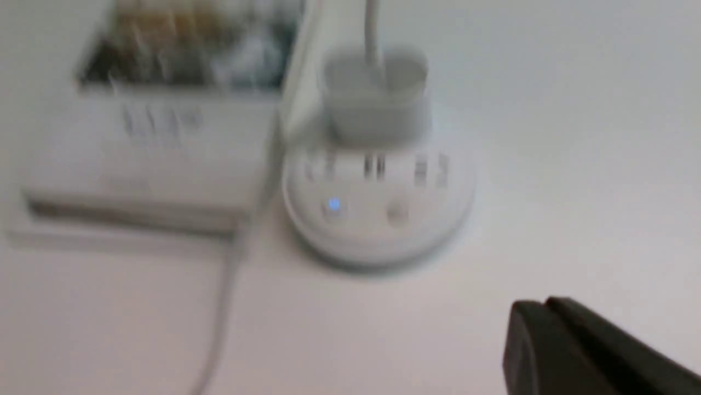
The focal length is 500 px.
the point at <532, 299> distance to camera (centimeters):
31.6
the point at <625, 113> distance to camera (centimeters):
36.8
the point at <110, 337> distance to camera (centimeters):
35.4
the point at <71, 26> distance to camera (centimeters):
54.6
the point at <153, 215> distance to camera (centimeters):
35.2
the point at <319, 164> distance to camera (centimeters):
35.6
